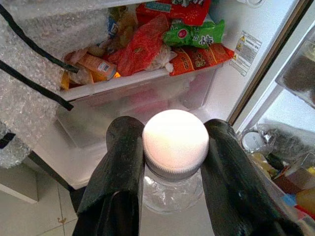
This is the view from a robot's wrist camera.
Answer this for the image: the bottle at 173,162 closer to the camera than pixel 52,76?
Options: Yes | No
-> Yes
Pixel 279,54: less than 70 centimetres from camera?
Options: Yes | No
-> Yes
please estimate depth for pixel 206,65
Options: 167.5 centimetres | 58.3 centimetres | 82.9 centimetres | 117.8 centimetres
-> 58.3 centimetres
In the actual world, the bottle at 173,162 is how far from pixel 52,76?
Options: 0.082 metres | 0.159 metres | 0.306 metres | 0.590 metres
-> 0.306 metres
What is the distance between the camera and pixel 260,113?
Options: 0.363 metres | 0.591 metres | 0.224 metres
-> 0.591 metres
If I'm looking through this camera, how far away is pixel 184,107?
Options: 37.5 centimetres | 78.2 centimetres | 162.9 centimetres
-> 78.2 centimetres
